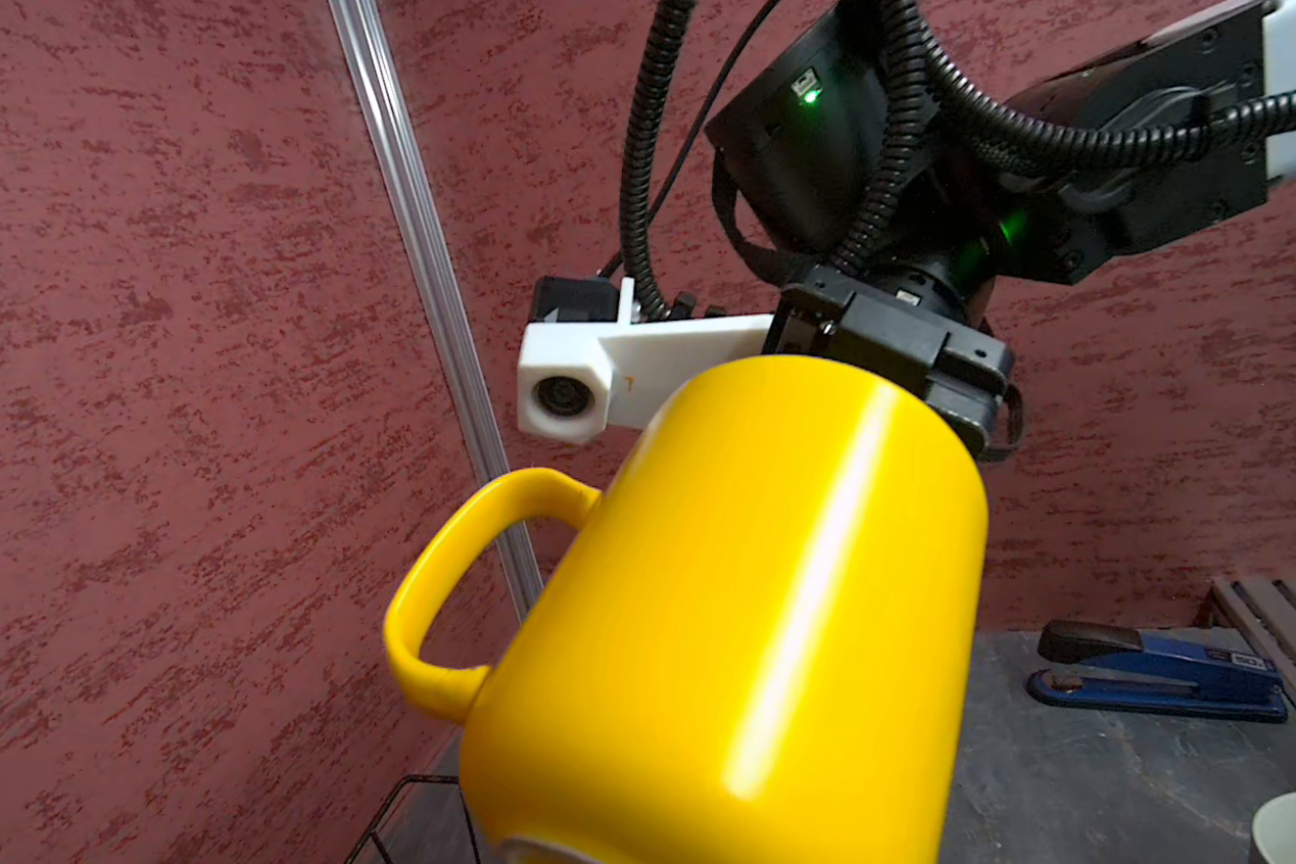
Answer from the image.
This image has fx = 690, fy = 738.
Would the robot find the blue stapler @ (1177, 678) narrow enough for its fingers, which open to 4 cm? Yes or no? No
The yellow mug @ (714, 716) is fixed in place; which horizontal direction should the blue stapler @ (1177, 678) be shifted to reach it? Left
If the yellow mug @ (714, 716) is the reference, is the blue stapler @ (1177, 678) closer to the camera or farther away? Farther
